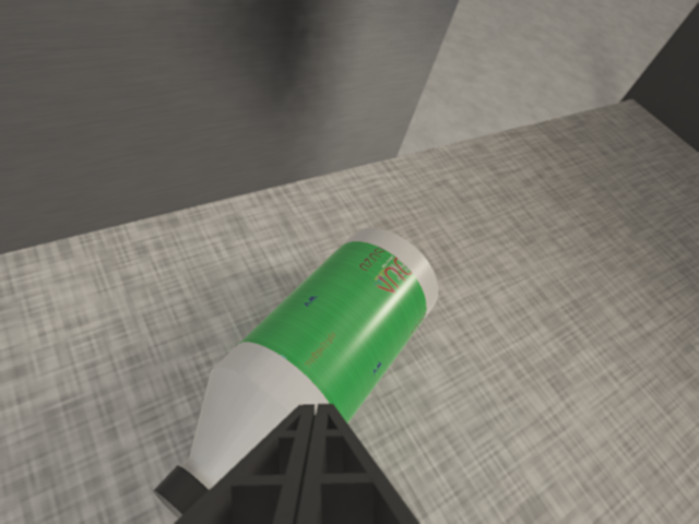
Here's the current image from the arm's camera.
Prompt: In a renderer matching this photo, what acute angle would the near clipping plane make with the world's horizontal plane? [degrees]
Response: About 39°.

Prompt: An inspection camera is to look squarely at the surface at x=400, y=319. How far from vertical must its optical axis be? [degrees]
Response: About 46°.

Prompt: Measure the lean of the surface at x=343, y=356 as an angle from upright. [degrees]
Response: About 65°.

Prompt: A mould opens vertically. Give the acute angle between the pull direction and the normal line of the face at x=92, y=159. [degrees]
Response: About 90°.

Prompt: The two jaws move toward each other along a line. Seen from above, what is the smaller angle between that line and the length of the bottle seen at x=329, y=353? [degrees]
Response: About 53°.

